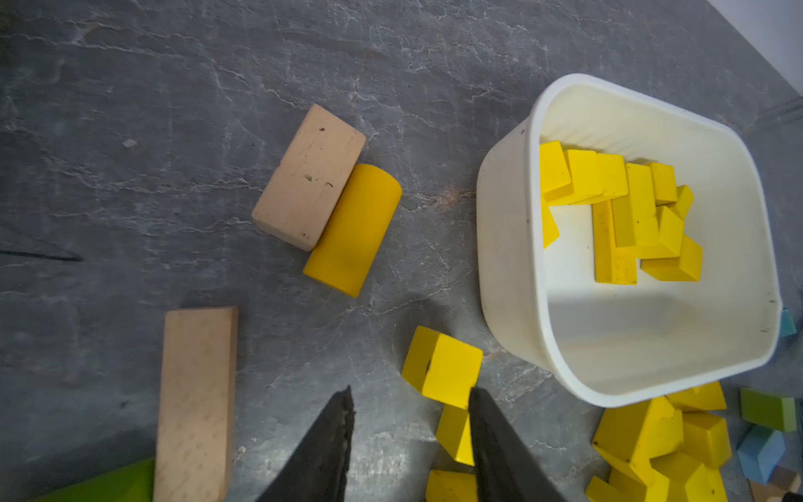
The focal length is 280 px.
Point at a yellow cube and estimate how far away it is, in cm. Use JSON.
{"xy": [441, 363], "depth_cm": 14.4}
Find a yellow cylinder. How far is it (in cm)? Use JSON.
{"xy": [344, 253], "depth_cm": 13.6}
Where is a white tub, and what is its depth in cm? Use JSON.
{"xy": [628, 344], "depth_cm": 22.4}
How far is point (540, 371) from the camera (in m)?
0.21
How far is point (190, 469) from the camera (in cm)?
11.5
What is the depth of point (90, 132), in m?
0.12
